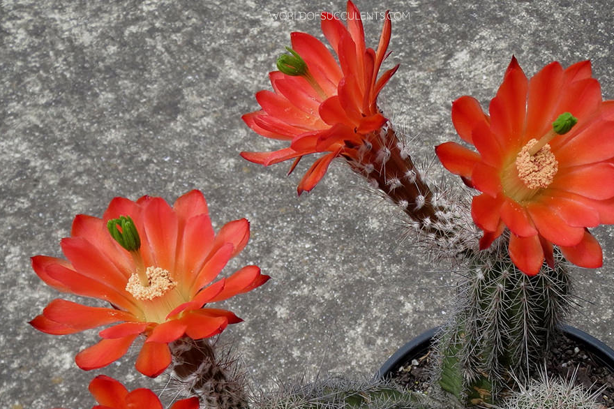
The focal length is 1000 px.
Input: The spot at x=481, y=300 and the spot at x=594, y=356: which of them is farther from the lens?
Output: the spot at x=594, y=356
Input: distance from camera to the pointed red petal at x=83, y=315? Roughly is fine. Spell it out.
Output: two hundred eighty millimetres
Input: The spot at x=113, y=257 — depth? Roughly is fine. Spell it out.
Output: two hundred ninety-eight millimetres
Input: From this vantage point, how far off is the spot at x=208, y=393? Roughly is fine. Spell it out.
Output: three hundred fifteen millimetres
